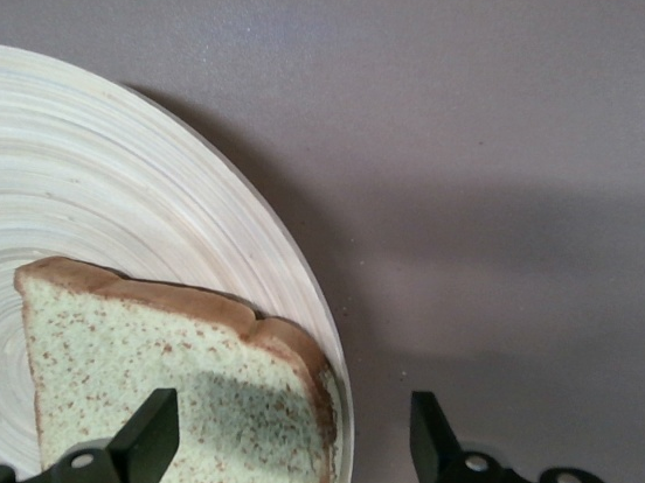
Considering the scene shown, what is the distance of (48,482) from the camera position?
10.4cm

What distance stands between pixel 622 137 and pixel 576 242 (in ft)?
0.14

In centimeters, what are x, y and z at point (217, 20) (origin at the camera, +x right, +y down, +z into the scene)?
(-4.3, -9.0, 18.3)

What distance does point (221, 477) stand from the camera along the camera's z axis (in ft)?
0.57

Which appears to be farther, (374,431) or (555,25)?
(374,431)

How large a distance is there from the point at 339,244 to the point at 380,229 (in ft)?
0.06

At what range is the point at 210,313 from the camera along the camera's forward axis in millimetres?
162

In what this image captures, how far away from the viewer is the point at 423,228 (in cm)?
19.1

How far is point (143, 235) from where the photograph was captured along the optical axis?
7.20 inches

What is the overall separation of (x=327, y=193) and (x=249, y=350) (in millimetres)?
74

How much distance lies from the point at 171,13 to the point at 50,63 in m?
0.06

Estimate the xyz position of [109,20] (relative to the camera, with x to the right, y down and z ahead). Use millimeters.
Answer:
(-90, -93, 189)

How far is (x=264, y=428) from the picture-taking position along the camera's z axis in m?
0.16

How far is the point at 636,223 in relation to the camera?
0.588 feet

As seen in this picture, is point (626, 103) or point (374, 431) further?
point (374, 431)

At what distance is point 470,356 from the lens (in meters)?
0.20

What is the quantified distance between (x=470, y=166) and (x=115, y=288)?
148 millimetres

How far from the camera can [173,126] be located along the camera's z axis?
0.15 meters

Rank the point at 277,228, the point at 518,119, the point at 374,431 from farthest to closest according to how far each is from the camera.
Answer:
1. the point at 374,431
2. the point at 518,119
3. the point at 277,228

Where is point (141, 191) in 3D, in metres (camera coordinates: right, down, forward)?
(-0.069, -0.019, 0.173)

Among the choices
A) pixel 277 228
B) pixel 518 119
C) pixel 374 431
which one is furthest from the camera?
pixel 374 431

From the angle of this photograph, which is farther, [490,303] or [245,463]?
[490,303]

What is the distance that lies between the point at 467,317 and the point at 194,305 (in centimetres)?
11.5
